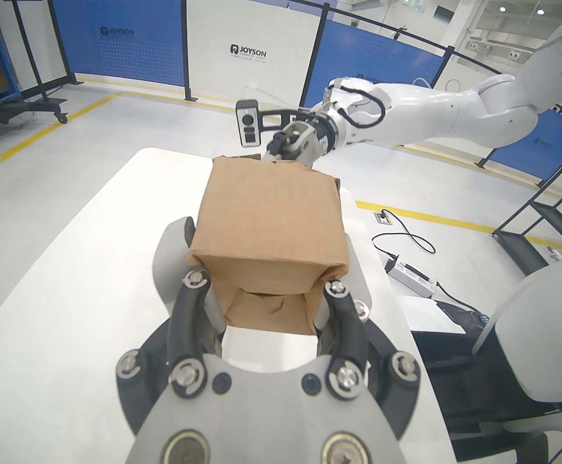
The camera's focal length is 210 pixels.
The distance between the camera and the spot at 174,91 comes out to 2601 mm.
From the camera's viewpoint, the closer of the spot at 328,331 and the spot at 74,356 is the spot at 328,331.
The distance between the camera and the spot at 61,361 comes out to 215 mm.
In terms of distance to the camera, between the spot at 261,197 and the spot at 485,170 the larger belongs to the spot at 485,170.
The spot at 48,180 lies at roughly 1248 mm from the camera.
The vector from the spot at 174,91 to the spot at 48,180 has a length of 2023 mm.
